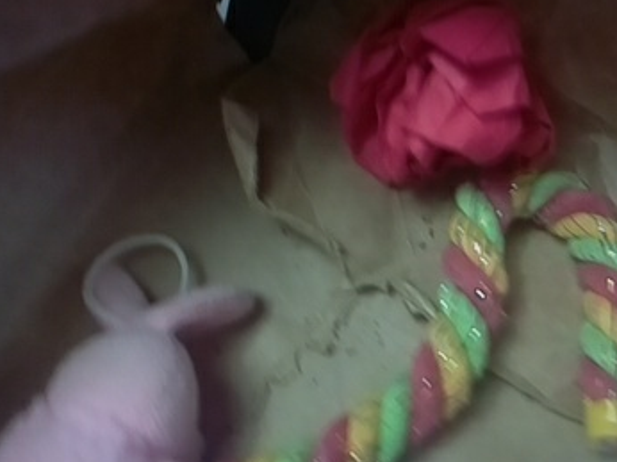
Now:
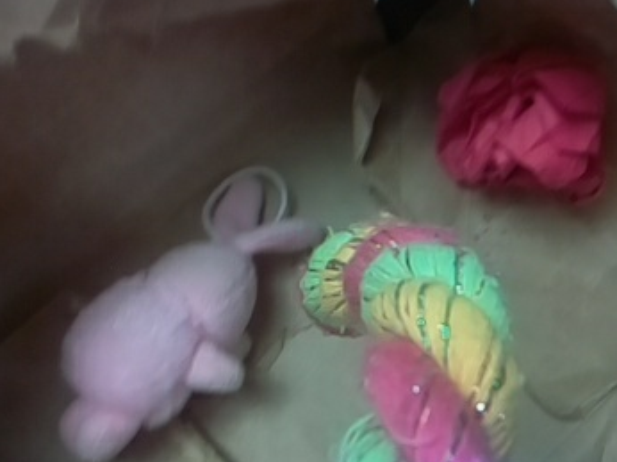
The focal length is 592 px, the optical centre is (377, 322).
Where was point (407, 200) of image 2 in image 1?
[327, 227]
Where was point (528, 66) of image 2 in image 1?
[415, 25]
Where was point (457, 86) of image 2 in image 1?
[341, 76]
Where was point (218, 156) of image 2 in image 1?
[93, 246]
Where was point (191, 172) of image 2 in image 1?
[66, 274]
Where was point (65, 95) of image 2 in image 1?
out of view
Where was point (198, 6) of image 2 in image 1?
out of view
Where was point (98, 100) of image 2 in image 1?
out of view
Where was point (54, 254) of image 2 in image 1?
out of view
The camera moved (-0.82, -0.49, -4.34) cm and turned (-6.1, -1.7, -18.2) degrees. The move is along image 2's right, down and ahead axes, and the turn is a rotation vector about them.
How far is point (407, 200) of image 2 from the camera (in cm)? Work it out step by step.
Same point in image 1: (327, 227)
Lens distortion: small
Corrected for the turn = (327, 227) rotated by (6.1, 1.7, 18.2) degrees = (386, 154)
Parallax in y = 154 - 200 = -46 px
Pixels from centre = 154 - 322 = -168 px
Depth = (focal length * move down - pixels from centre * move ahead) / parallax = (592 * (-0.49) - (-168) * (-4.34)) / (-46) = (-290.08 - 729.12) / (-46) = -1019.2 / (-46) = 22.2 cm
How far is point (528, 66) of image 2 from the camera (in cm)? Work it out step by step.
Same point in image 1: (415, 25)
Lens distortion: small
Corrected for the turn = (415, 25) rotated by (6.1, 1.7, 18.2) degrees = (543, -27)
Parallax in y = -27 - 66 = -93 px
Pixels from centre = -27 - 322 = -349 px
Depth = (focal length * move down - pixels from centre * move ahead) / parallax = (592 * (-0.49) - (-349) * (-4.34)) / (-93) = (-290.08 - 1514.66) / (-93) = -1804.74 / (-93) = 19.4 cm
